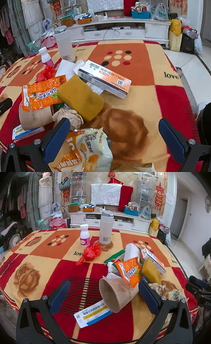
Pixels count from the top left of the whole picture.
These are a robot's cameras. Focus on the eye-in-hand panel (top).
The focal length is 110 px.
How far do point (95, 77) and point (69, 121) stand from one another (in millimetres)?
166

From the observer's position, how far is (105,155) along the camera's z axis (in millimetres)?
115

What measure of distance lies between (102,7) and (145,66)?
1.898 meters

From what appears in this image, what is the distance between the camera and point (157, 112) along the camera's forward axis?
0.218 metres

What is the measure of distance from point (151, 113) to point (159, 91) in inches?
3.04

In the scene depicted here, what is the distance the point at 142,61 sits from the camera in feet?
1.232

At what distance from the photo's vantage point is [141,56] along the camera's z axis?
1.351 ft

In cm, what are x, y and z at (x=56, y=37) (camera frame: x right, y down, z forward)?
(-20.4, -19.8, 36.6)

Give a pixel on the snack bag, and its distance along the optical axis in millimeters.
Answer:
(86, 154), 147 millimeters

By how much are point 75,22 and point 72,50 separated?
164.9 cm

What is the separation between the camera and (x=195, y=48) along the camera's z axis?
4.190 ft

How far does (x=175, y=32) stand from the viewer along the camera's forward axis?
4.047ft

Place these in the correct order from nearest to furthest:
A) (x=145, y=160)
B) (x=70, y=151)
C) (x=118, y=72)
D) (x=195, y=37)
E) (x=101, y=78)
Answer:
(x=145, y=160)
(x=70, y=151)
(x=101, y=78)
(x=118, y=72)
(x=195, y=37)

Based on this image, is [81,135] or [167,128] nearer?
[167,128]

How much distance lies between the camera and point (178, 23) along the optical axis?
1.119 metres

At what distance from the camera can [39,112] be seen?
20.0cm

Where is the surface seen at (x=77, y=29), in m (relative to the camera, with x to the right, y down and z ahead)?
(-0.522, -1.023, 1.668)

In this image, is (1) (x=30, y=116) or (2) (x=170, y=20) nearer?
(1) (x=30, y=116)
